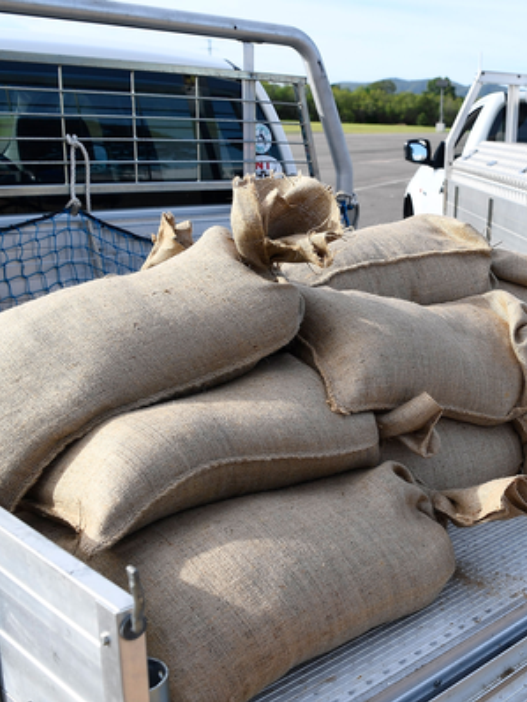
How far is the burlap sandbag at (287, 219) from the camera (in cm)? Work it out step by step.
Opposite edges: (230, 226), (343, 226)
Physical size ≈ 24.2 cm
Size in the image = 343 − 230 = 113 px
Focal length ≈ 860 px
Depth = focal length × physical size ÷ size in the image = 860 × 24.2 ÷ 113 = 184.2 cm
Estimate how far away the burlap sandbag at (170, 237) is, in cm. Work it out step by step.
Opposite edges: (165, 212), (142, 270)
Physical size ≈ 16.0 cm
Size in the image = √((165 − 142)² + (270 − 212)²) = 62 px
Depth = focal length × physical size ÷ size in the image = 860 × 16.0 ÷ 62 = 221.9 cm
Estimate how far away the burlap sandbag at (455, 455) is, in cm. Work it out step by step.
Opposite edges: (381, 458), (520, 443)
Physical size ≈ 34.7 cm
Size in the image = √((520 − 381)² + (458 − 443)²) = 140 px
Depth = focal length × physical size ÷ size in the image = 860 × 34.7 ÷ 140 = 213.2 cm
